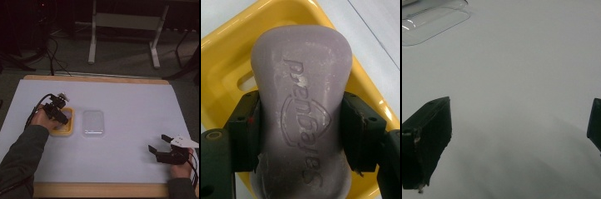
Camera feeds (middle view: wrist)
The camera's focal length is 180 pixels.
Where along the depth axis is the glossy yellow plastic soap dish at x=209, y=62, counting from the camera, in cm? 10.4 centimetres.
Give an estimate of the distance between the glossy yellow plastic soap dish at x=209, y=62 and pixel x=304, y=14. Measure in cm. 6.4 centimetres.
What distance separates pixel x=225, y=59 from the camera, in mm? 112 millimetres.
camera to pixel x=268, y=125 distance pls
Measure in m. 0.073 metres.
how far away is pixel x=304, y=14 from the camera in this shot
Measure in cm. 10.6 centimetres.
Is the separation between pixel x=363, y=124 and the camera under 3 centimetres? No.
